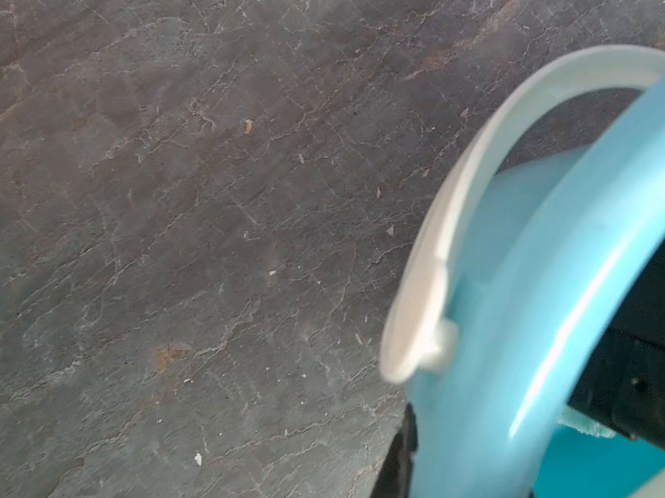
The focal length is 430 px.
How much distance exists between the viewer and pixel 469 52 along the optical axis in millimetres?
275

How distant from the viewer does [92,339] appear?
12.05 inches

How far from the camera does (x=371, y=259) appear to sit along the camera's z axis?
0.28m

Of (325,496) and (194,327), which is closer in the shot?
(325,496)

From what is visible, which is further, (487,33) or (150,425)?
(150,425)

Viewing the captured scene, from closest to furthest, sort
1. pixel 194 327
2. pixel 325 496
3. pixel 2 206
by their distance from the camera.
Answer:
pixel 325 496 < pixel 194 327 < pixel 2 206

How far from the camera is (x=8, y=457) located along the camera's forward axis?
0.31 m

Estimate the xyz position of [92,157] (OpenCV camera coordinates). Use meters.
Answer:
(-0.141, -0.055, 0.316)

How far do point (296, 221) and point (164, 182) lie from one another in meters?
0.09

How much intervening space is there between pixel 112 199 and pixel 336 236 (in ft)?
0.46

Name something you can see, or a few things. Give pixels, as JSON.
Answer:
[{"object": "bucket", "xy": [562, 276]}]

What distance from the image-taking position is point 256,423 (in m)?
0.28

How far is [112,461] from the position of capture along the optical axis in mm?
298

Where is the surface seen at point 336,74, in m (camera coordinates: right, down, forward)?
(0.005, -0.110, 0.291)

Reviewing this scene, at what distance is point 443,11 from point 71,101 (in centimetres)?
24.5

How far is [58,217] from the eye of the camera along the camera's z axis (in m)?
0.32

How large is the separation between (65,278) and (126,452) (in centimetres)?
10.4

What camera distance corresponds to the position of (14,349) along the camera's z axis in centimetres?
31.4
